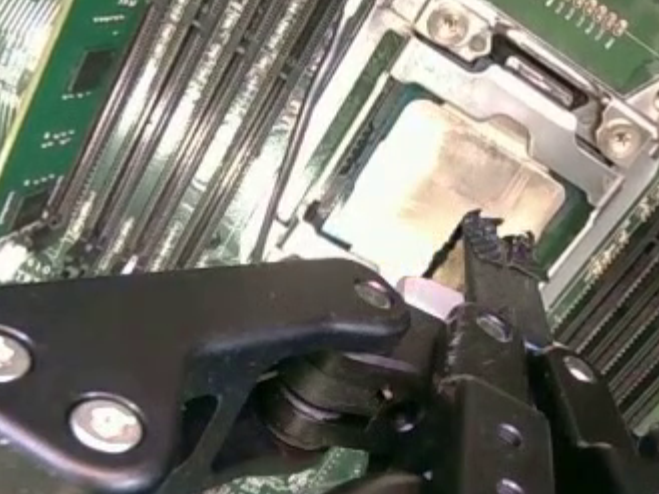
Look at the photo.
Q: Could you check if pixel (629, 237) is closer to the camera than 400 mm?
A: yes
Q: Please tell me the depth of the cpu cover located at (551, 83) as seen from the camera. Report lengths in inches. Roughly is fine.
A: 7 in
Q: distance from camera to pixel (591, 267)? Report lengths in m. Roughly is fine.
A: 0.19 m
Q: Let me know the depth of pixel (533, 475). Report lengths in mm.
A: 84 mm
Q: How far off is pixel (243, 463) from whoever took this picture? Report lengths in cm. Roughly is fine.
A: 10 cm
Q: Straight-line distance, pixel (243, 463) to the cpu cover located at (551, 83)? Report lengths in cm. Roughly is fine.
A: 11 cm
